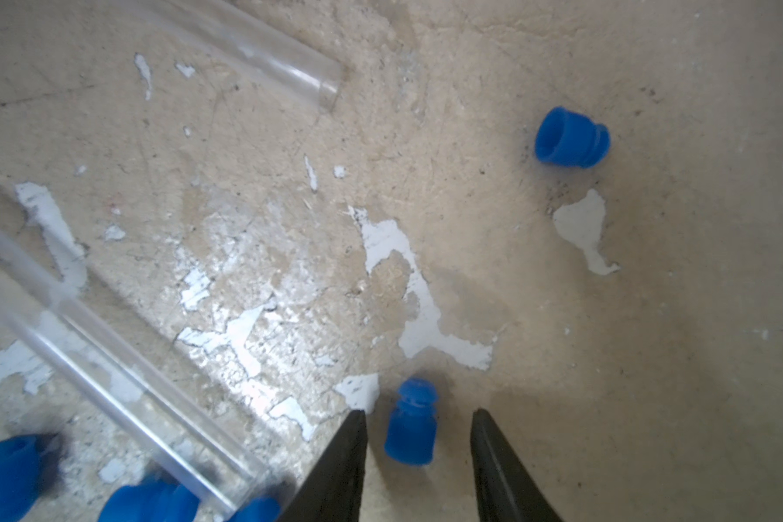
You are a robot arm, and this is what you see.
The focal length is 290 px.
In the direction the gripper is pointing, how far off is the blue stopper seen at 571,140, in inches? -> 1.5 inches
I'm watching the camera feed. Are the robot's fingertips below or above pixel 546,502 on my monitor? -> Above
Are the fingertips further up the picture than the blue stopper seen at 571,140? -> No
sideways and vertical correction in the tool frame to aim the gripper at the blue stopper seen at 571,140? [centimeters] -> Right 4.9 centimeters, then up 7.8 centimeters
